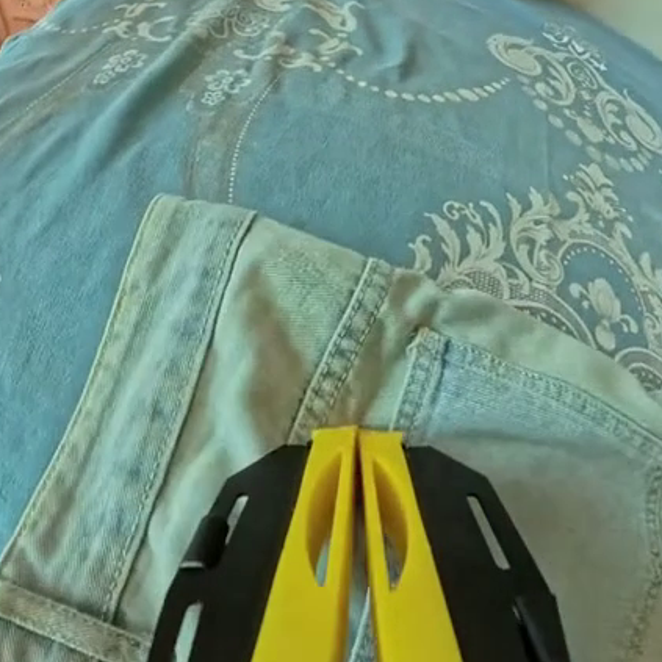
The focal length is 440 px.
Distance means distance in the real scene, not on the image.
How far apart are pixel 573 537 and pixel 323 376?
6.20 inches

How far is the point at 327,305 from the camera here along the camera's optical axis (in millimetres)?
205

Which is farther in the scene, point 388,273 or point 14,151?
point 14,151

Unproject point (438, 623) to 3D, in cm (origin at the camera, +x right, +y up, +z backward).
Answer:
(1.8, -4.8, -6.1)

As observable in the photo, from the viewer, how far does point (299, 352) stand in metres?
0.196

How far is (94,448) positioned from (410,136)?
1.043 ft

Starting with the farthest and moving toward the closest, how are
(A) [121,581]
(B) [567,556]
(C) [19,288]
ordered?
(C) [19,288]
(B) [567,556]
(A) [121,581]

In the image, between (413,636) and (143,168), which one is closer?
(413,636)

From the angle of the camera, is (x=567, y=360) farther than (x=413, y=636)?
Yes

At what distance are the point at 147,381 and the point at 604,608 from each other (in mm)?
270

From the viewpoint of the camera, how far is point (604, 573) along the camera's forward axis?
187 millimetres

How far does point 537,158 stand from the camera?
1.201 ft

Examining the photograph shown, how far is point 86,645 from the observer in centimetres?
13.0

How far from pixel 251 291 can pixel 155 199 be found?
0.285 feet

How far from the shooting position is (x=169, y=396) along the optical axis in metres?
0.193

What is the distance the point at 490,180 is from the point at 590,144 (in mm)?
169

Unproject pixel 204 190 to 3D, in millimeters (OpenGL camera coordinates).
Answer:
(-85, 98, -293)

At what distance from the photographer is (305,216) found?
0.293 metres

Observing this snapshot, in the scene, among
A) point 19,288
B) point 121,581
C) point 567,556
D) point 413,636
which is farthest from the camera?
point 19,288

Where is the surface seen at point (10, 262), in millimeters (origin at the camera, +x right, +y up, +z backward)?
(-208, 58, -249)

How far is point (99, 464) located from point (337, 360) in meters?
0.119

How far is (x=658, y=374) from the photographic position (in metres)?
0.283

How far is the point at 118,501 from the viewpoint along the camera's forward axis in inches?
6.68
